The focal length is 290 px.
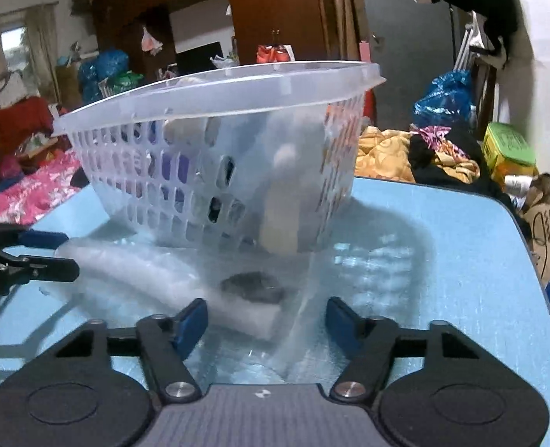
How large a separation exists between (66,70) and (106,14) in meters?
0.807

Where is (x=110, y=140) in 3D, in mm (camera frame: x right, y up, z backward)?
(-125, 65, -191)

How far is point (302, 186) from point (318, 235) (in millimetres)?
51

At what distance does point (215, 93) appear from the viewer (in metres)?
0.117

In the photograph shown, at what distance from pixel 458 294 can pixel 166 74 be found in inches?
128.84

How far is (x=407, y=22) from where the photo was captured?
1779 mm

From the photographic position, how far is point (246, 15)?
1972 millimetres

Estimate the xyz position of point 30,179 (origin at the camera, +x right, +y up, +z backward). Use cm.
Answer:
(-144.8, 28.1, -125.4)

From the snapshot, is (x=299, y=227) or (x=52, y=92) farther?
(x=52, y=92)

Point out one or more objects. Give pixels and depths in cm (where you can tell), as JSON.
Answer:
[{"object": "light blue table", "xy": [445, 248], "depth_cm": 19.9}, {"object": "dark wooden wardrobe", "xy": [282, 18], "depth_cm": 189.8}, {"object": "pink floral bedspread", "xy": [18, 197]}, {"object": "clear plastic basket", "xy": [231, 88]}, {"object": "white roll", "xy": [146, 267]}]

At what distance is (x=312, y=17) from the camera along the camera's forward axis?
5.964 ft

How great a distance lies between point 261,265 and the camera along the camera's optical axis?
0.194 metres

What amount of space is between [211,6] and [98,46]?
1.464 metres

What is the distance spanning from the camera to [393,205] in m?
0.251

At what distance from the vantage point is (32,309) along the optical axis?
17.9cm

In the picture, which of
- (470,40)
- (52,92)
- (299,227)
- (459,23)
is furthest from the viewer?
(52,92)

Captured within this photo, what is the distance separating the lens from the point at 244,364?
0.457ft

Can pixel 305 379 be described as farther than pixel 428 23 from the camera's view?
No
